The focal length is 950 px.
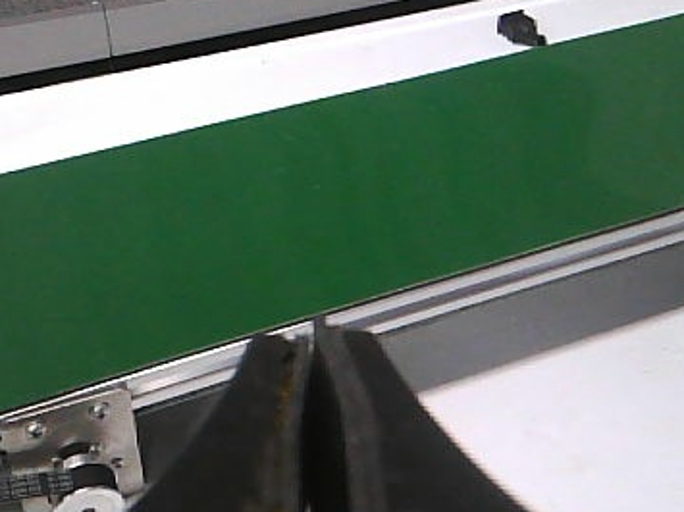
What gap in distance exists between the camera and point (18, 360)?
1.244 ft

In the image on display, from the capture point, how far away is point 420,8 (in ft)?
2.411

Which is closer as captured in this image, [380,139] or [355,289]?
[355,289]

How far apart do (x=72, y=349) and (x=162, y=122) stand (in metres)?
0.268

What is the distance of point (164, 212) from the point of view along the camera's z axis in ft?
1.465

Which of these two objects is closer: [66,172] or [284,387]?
[284,387]

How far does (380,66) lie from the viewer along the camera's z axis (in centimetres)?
67.2

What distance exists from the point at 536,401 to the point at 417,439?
381mm

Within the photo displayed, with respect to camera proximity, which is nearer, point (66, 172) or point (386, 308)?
point (386, 308)

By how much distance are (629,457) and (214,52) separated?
416 mm

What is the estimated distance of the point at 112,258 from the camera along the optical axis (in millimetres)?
423

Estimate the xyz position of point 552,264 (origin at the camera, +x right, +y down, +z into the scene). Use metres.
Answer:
(0.094, 0.004, 0.431)

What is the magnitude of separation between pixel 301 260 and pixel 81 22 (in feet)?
1.028

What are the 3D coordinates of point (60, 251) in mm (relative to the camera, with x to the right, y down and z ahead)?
(-127, -2, 427)

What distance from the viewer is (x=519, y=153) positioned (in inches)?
18.80

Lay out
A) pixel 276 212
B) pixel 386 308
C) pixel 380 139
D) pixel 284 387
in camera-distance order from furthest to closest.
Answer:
pixel 380 139, pixel 276 212, pixel 386 308, pixel 284 387

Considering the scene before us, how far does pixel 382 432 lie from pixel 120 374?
0.303m

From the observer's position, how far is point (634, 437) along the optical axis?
44.1 cm

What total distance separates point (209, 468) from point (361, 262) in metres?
0.341

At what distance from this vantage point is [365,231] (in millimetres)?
436

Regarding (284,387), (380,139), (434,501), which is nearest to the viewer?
(434,501)

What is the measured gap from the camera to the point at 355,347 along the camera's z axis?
109 millimetres

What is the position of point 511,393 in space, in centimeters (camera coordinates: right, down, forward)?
(8.0, 6.4, 45.9)
